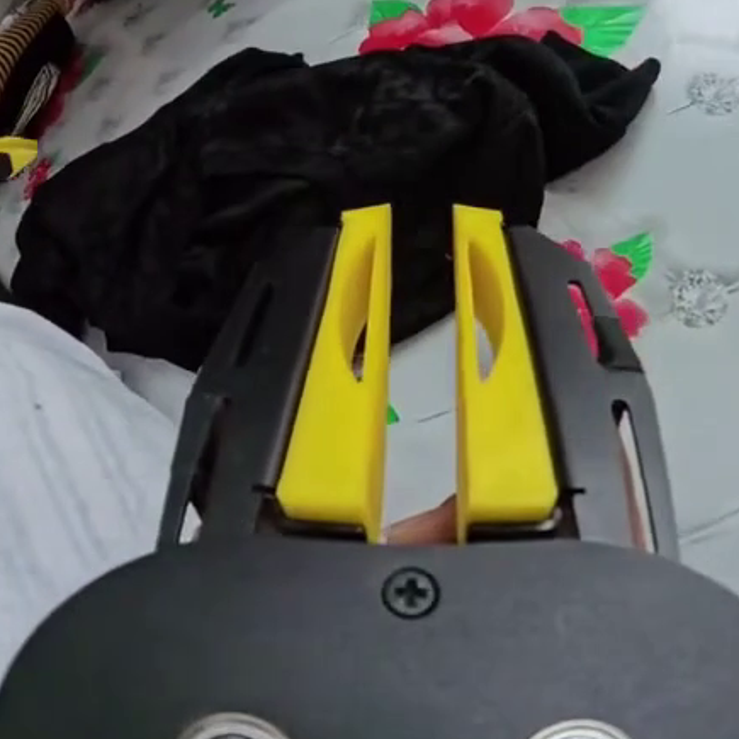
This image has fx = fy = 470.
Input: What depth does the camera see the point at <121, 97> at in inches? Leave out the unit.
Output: 21.7
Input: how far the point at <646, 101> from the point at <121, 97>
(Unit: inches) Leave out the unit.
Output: 26.1
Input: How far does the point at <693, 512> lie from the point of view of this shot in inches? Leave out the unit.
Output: 9.1
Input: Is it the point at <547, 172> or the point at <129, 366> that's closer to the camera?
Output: point at <547, 172>
